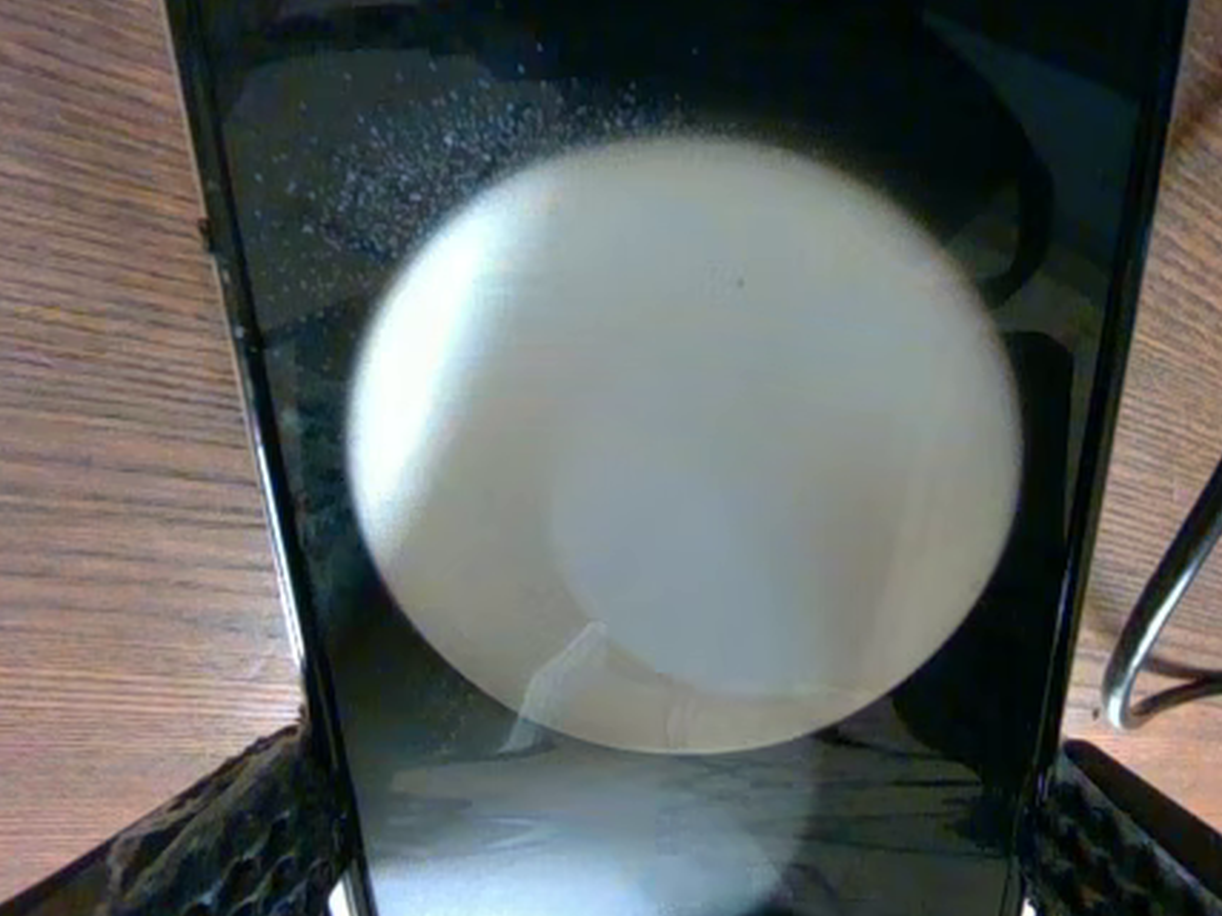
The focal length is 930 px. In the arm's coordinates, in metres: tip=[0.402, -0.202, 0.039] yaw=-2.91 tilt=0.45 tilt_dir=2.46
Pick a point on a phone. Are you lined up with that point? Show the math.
Phone: pixel (404, 67)
Going straight down, the gripper lands at: (691, 786)
Error right in the image: about -0.013 m
Error up in the image: about 0.064 m
Image right, in the arm's axes = (cos(yaw), sin(yaw)) = (cos(-2.91), sin(-2.91)) = (-0.973, -0.230)
Image up, in the arm's axes = (-sin(yaw), cos(yaw)) = (0.230, -0.973)
Move = error right * image right + error up * image up = -0.013 * (-0.973, -0.230) + 0.064 * (0.230, -0.973) = (0.027, -0.059) m
New position = tip + move = (0.402, -0.202) + (0.027, -0.059) = (0.429, -0.261) m
Length of the move = sqrt(0.027^2 + (-0.059)^2) = 0.065 m
Lined up (within 0.02 m)? 0.065 >= 0.02, so no
